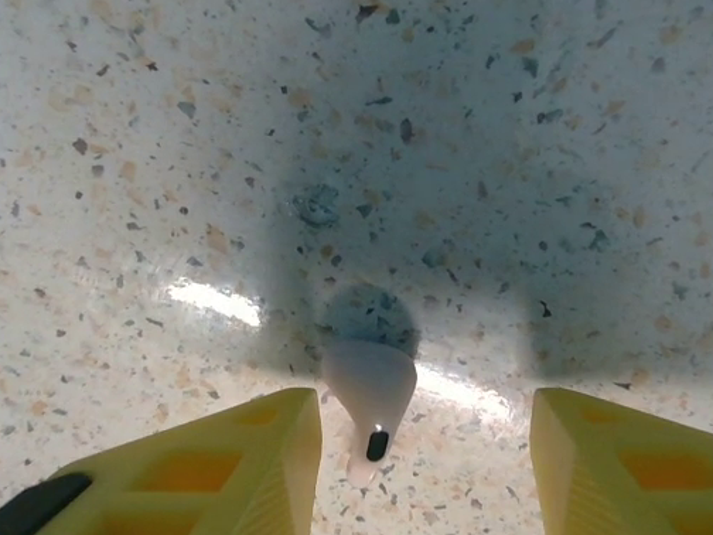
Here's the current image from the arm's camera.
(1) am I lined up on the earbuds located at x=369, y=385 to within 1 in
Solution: yep
